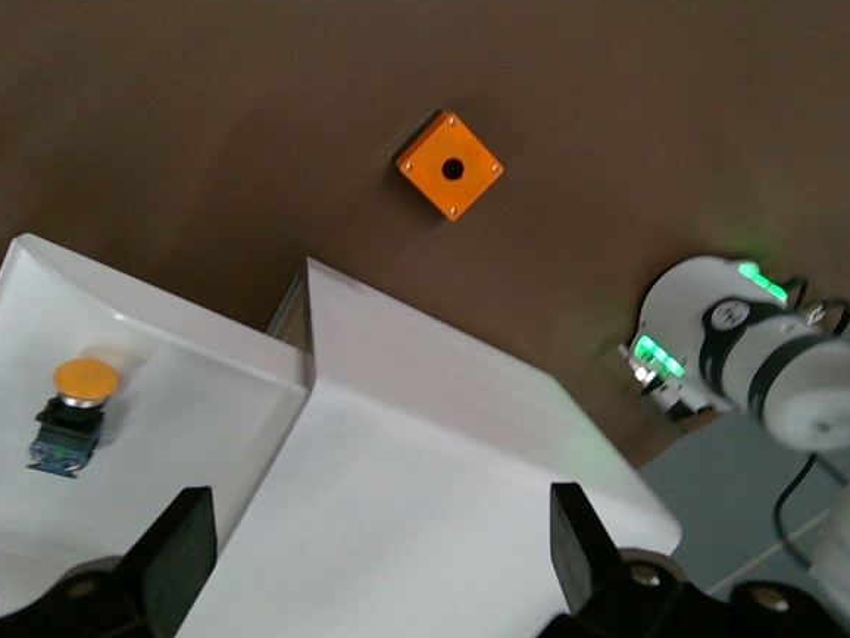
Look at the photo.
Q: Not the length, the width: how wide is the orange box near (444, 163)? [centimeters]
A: 8.3
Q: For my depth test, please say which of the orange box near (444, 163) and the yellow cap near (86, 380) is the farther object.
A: orange box
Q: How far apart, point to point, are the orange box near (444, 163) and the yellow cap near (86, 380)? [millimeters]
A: 352
